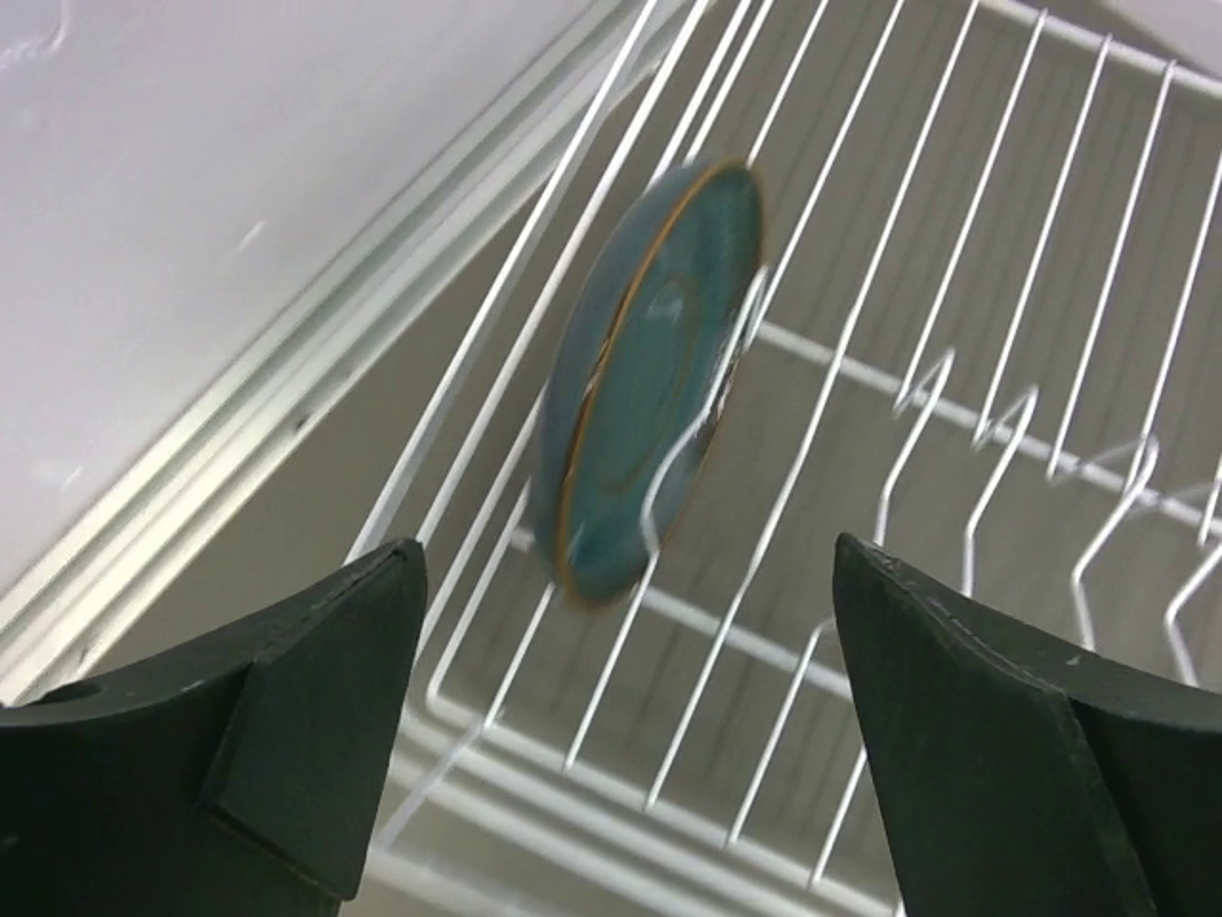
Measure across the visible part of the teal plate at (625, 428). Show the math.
Actual size ≈ 11.8 cm
Edges: (554, 580), (718, 162)
Size in the image = sqrt((718 - 554)^2 + (580 - 162)^2) = 449 px
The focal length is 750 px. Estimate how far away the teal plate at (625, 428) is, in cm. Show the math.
Distance = focal length * actual size / size in the image = 750 * 11.8 / 449 = 19.7 cm
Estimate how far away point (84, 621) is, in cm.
27.1
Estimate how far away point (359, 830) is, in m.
0.12
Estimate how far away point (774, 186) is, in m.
0.32
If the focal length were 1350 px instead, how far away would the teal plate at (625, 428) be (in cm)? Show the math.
Distance = focal length * actual size / size in the image = 1350 * 11.8 / 449 = 35.5 cm
